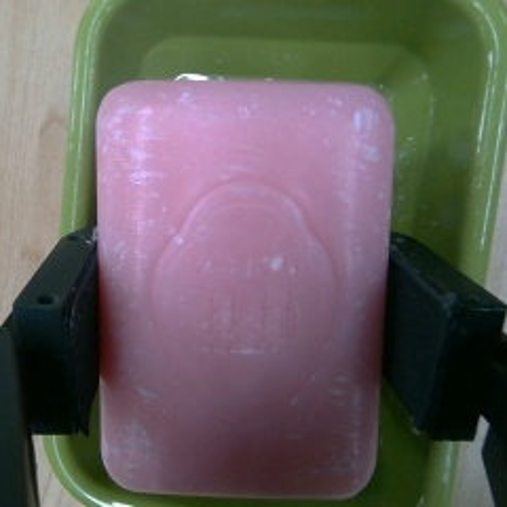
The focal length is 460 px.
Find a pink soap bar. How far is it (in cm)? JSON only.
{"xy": [246, 165], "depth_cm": 6.5}
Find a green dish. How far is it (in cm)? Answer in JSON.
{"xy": [429, 49], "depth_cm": 9.9}
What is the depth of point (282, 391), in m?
0.070
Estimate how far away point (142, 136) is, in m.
0.066
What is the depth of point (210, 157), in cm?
6.5
